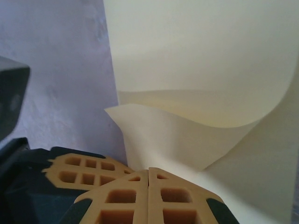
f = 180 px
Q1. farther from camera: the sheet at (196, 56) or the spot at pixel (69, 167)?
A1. the spot at pixel (69, 167)

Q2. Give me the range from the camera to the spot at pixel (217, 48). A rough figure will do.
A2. 8 cm

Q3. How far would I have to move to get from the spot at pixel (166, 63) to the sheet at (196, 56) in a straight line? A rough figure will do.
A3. 2 cm

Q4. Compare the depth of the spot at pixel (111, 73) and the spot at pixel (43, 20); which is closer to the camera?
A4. the spot at pixel (111, 73)

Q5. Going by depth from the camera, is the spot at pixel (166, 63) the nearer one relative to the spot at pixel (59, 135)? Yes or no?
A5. yes

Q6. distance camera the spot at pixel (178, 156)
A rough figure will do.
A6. 11 cm

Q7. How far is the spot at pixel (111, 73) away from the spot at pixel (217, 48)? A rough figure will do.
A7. 8 cm

